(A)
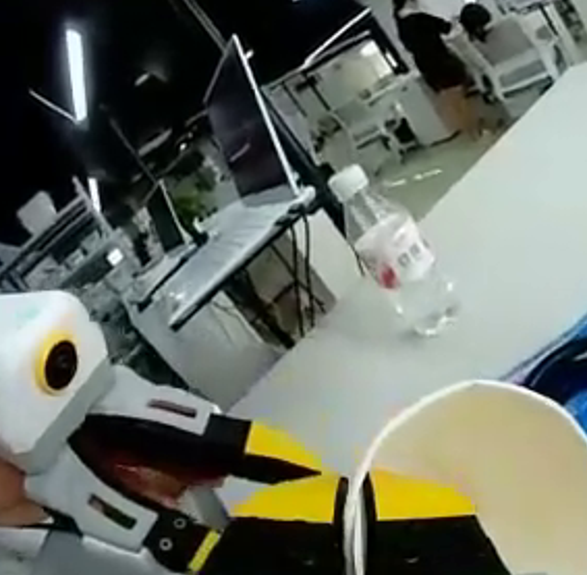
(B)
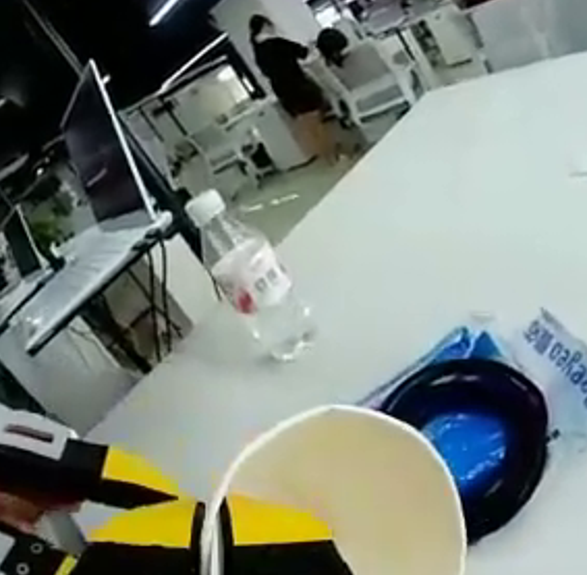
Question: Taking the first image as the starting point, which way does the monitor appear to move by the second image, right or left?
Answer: left

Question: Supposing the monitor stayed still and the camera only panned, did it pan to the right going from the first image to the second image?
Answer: yes

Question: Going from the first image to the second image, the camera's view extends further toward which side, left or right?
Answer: right

